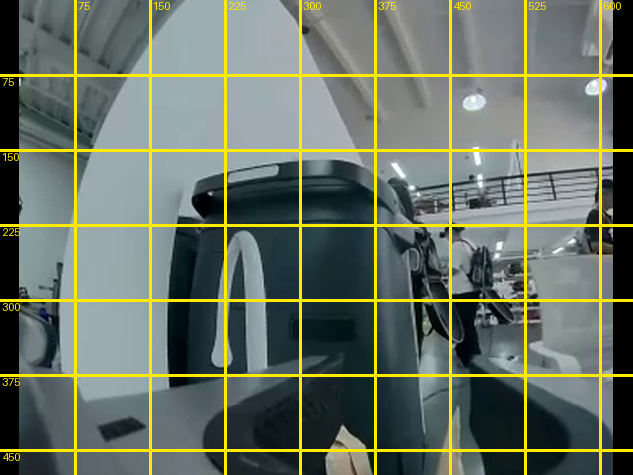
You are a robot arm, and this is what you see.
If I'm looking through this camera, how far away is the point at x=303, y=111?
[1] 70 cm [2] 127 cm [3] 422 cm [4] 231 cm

4

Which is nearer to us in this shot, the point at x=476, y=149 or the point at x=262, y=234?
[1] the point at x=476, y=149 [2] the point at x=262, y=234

2

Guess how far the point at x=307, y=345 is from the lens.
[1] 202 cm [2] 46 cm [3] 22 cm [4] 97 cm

2

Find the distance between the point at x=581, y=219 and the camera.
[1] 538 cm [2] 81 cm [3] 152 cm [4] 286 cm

4

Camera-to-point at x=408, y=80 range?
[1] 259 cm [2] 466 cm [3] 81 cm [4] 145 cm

2

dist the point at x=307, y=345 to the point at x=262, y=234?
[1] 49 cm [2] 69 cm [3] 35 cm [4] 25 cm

4

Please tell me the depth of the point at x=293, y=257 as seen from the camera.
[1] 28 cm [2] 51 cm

2

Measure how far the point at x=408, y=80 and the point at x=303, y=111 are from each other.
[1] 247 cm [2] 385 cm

2

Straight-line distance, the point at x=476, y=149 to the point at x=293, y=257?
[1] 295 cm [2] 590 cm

2

